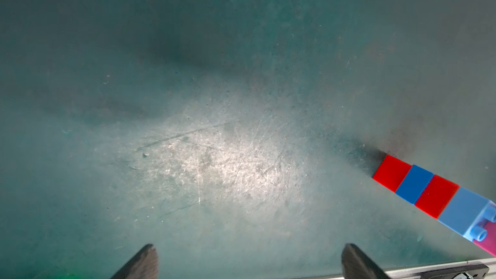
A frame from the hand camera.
Prompt: Could you estimate how far the red block at (441, 189) is from the camera? Measure in centimetres. Reply in plain English.
Response: Looking through the camera, the red block at (441, 189) is about 17.8 centimeters away.

Prompt: Report the longest visible dimension of the red block at (441, 189). Measure in centimetres. Reply in plain English.
Response: The object referred to as the red block at (441, 189) is roughly 3.0 centimeters long.

